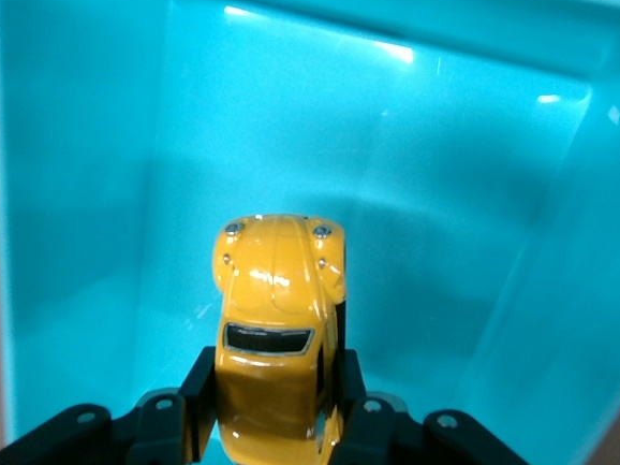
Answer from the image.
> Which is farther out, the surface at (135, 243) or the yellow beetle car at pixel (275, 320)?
That's the surface at (135, 243).
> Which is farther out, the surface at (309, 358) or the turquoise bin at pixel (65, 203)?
That's the turquoise bin at pixel (65, 203).
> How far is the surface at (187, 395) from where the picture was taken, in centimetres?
Around 12.3 cm.
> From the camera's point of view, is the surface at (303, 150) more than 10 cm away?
yes
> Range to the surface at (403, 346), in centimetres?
I'd say 26.5 cm.
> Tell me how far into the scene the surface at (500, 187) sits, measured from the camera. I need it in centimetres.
Depth: 22.2 cm.
